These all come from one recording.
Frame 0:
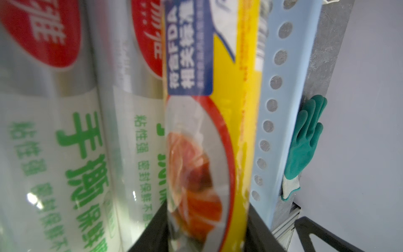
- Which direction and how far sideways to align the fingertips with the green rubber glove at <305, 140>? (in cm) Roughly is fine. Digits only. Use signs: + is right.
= 21
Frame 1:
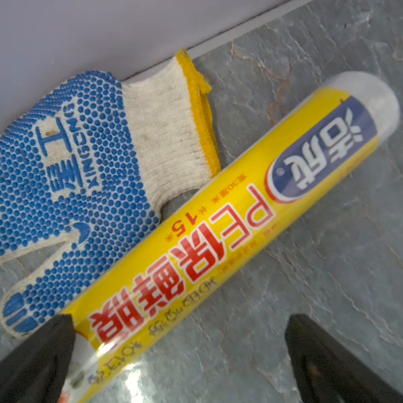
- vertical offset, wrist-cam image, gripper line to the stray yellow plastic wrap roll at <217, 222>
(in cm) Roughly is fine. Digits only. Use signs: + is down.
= -3
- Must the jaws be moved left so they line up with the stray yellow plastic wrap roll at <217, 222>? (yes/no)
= no
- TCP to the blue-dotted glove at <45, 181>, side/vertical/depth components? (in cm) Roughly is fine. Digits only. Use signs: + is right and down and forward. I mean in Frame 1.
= -8, -4, 6
